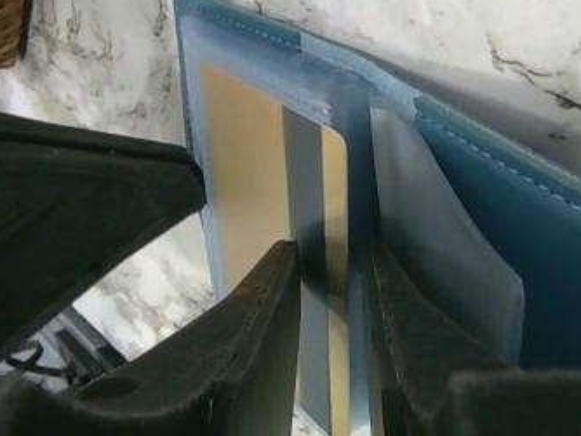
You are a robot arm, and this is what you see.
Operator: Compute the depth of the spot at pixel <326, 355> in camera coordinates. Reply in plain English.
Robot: Seen from the camera, the spot at pixel <326, 355> lies at a depth of 16.1 cm.
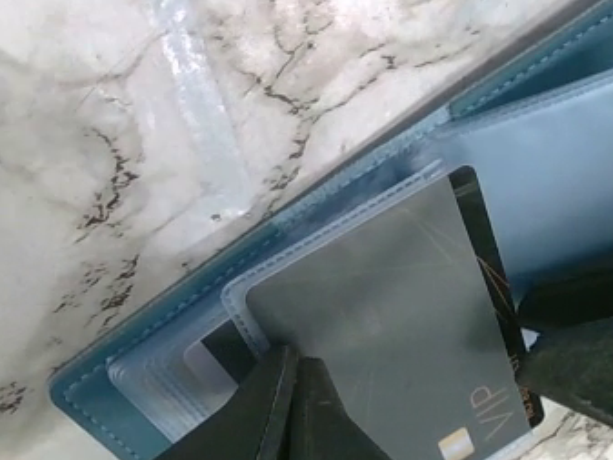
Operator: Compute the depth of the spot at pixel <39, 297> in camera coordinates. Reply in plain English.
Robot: Seen from the camera, the spot at pixel <39, 297> lies at a depth of 13.5 cm.
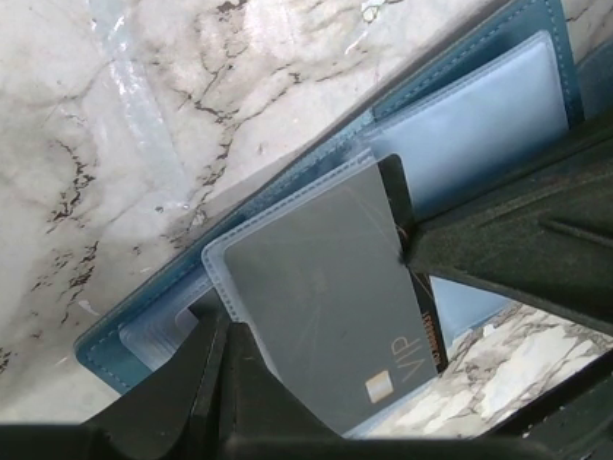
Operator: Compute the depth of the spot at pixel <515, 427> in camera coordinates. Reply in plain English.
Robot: Seen from the camera, the spot at pixel <515, 427> lies at a depth of 30.4 cm.
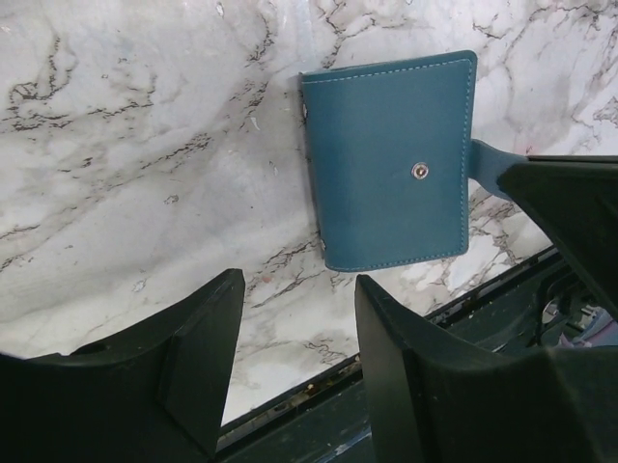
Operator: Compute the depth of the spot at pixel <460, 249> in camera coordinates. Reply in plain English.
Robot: Seen from the camera, the spot at pixel <460, 249> lies at a depth of 20.8 cm.
